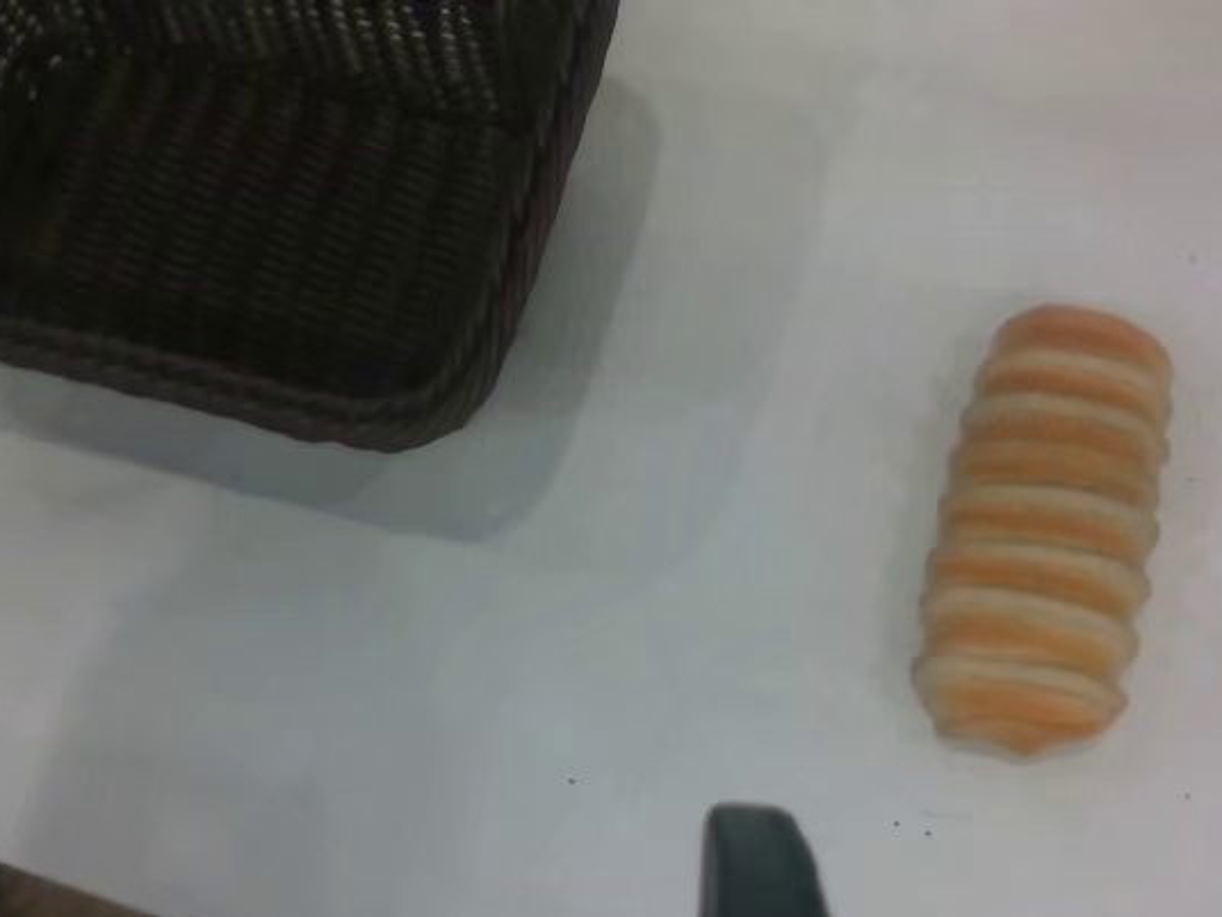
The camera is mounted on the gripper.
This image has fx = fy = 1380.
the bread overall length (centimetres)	14.6
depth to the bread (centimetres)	42.6
